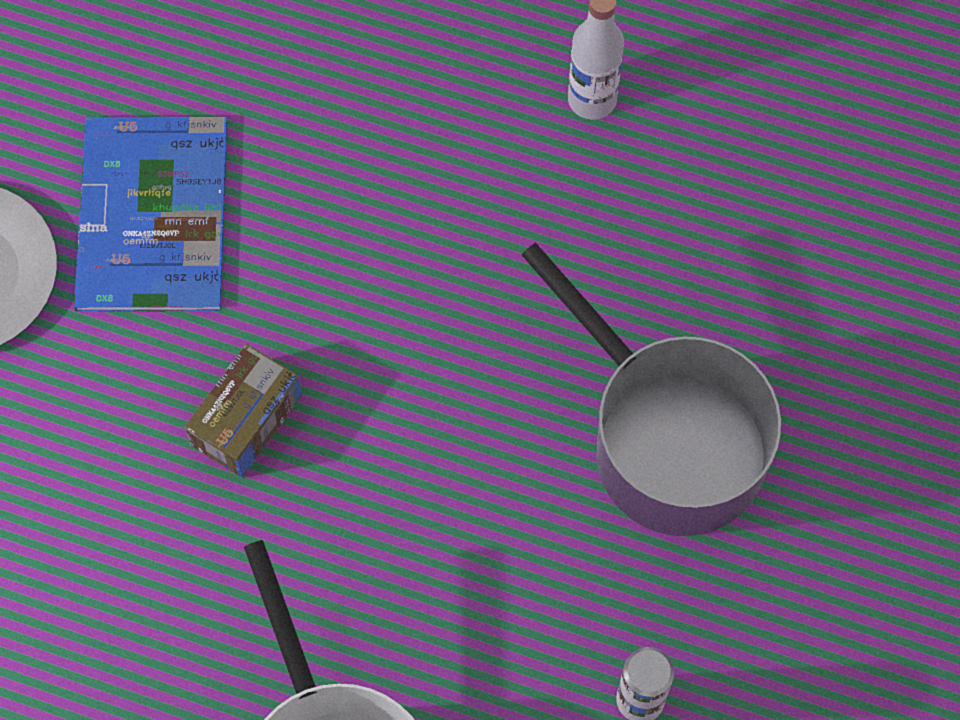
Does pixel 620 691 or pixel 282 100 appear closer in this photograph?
pixel 620 691

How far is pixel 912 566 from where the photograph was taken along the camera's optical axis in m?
2.644

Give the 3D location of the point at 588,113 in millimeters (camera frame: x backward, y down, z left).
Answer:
(-2835, -297, -131)

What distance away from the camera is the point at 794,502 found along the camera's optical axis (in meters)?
2.671

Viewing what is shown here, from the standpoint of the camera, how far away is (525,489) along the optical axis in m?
2.674

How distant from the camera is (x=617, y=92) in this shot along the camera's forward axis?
2.828 metres

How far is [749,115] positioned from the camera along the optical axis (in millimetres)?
2851

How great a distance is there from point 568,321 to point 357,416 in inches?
10.71

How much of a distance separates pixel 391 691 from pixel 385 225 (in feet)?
1.852

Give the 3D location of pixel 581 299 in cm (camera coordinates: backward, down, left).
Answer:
(-262.1, -6.7, -11.3)

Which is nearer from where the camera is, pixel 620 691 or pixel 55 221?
pixel 620 691

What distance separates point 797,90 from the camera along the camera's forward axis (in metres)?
2.864

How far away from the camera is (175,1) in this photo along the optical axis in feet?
9.528

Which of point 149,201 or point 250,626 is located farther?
point 149,201

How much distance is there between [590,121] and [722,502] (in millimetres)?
550

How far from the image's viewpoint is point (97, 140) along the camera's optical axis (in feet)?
9.249

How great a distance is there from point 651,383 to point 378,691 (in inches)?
18.78
